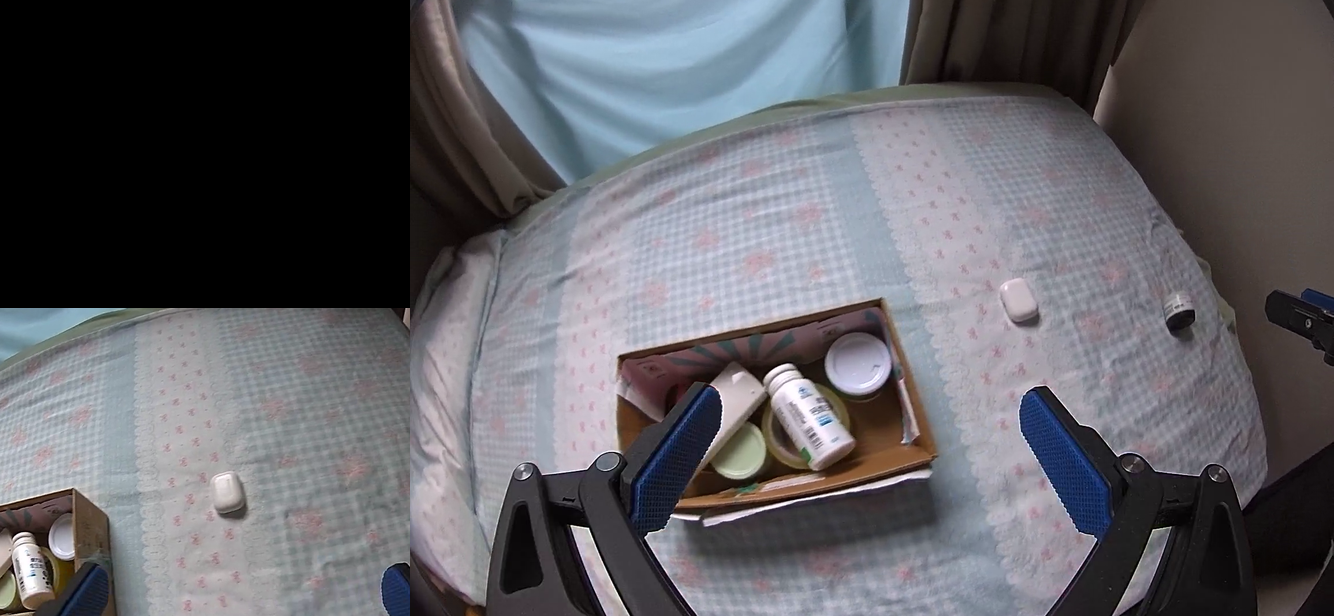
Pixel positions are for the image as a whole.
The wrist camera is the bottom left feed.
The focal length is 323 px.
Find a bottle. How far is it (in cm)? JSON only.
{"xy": [31, 569], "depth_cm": 33.7}
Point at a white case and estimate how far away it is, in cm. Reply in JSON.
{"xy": [228, 498], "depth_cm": 44.1}
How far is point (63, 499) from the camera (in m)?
0.37
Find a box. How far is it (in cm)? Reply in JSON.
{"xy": [94, 530], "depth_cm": 38.9}
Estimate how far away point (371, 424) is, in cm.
50.0
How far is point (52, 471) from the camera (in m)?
0.48
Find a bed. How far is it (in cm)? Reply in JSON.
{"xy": [296, 409], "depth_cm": 52.3}
